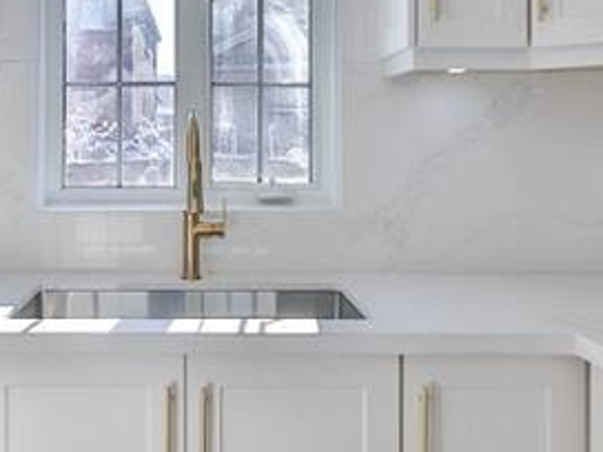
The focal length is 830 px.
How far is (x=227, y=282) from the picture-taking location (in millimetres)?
2113

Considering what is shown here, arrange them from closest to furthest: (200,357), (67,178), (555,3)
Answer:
(200,357), (555,3), (67,178)

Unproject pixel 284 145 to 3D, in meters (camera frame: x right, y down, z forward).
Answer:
(-0.05, -0.23, 2.32)

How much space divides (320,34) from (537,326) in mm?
1020

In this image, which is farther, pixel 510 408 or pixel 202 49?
pixel 202 49

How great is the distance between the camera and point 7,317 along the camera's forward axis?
1.64m

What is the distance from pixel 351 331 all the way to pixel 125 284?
67cm

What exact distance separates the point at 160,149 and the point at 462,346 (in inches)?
41.0

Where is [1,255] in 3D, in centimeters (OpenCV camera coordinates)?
(-79, 8, 212)

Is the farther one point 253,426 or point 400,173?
point 400,173

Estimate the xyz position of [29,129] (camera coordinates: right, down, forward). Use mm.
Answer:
(-714, -251, 2111)

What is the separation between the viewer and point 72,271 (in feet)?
7.02

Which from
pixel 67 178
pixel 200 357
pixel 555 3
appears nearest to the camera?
pixel 200 357

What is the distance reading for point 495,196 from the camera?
227cm

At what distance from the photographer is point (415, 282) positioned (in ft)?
6.93

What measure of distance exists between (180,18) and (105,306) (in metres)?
0.81

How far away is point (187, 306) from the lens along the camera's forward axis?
81.9 inches

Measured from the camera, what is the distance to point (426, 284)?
208 centimetres

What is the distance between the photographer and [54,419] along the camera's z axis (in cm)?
154

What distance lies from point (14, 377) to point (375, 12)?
1.31m

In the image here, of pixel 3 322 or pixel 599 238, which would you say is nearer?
pixel 3 322

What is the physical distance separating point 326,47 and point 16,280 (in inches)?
40.6

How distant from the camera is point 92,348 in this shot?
153 cm
